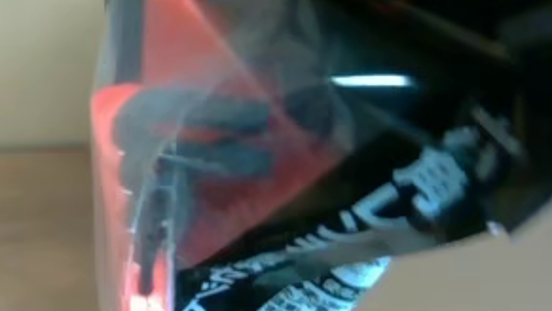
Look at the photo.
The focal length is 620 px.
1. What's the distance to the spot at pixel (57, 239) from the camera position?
About 0.676 metres
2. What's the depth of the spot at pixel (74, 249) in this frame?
About 0.690 metres
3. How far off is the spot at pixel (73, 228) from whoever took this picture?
About 0.714 metres
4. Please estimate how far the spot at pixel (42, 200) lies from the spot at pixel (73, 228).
About 0.051 metres
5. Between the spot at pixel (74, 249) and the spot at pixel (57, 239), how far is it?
About 0.025 metres
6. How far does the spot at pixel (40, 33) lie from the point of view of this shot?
About 0.617 metres
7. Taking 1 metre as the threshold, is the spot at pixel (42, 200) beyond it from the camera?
No
